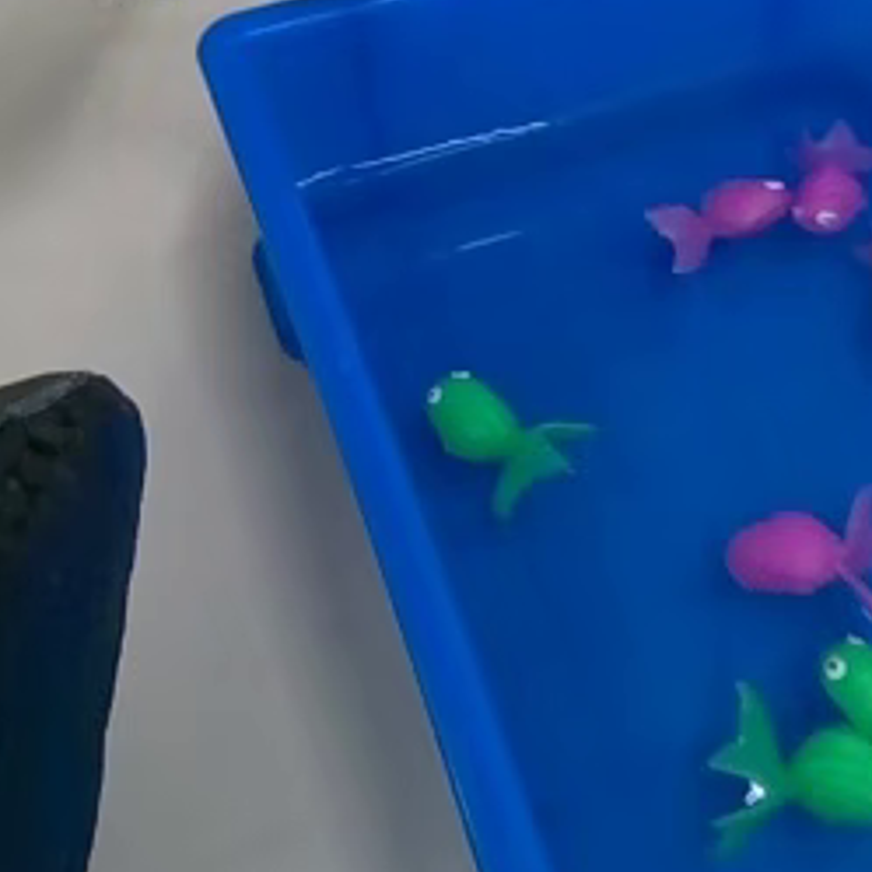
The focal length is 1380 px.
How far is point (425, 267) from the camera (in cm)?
34.6
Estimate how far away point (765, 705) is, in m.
0.272
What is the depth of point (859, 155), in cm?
36.5
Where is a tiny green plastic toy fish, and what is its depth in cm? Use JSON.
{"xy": [474, 425], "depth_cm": 30.4}
